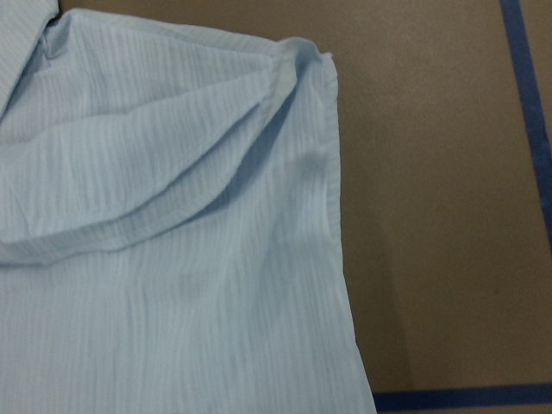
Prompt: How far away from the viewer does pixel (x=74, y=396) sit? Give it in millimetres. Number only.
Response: 240

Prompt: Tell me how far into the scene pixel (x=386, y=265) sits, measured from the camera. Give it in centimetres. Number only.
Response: 22

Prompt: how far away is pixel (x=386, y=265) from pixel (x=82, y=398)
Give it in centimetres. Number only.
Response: 20

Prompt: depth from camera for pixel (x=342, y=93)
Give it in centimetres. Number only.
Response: 23

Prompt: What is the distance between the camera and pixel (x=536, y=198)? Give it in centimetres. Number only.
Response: 21

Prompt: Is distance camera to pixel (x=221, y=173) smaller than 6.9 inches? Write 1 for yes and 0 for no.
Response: 0

